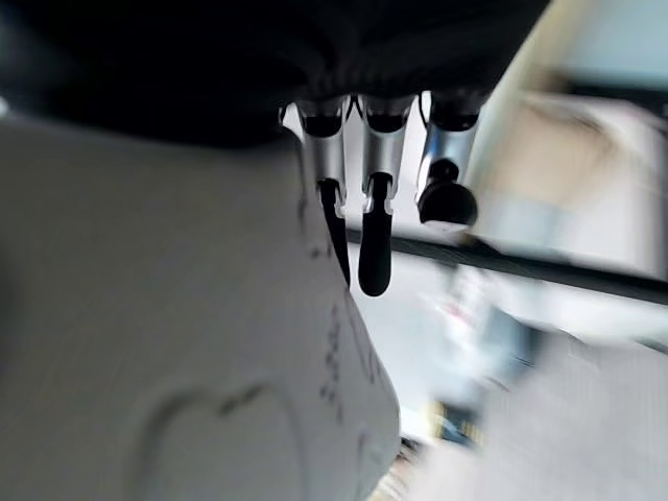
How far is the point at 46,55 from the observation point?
0.03 m

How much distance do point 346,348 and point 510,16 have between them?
2.52 inches

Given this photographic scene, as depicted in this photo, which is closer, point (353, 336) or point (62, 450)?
point (62, 450)

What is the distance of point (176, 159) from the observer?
0.146 feet

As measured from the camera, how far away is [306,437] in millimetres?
61

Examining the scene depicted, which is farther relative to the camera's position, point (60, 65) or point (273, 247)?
point (273, 247)

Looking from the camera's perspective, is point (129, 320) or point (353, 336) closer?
point (129, 320)

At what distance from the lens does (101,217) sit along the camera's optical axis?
41 millimetres

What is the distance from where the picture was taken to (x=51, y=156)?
38 mm

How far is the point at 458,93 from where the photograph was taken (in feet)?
0.25

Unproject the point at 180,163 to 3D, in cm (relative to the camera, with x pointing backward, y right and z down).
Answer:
(-4.5, -1.9, -1.4)

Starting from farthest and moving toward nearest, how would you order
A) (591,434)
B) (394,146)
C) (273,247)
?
(591,434), (394,146), (273,247)

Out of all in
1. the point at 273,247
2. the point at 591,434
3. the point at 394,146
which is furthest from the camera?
the point at 591,434

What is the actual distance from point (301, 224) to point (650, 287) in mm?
360

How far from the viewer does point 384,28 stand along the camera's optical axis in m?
0.04

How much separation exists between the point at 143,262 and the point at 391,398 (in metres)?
0.07

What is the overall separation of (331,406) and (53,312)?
0.165ft

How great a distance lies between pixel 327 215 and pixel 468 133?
0.06m

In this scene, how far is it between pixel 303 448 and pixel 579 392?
52.58 inches

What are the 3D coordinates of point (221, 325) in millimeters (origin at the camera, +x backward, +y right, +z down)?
(-52, -16, 9)

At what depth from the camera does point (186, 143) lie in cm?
4.5

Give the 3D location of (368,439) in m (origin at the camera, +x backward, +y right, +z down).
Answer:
(-0.077, 0.011, 0.041)

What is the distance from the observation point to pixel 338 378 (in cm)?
7.1
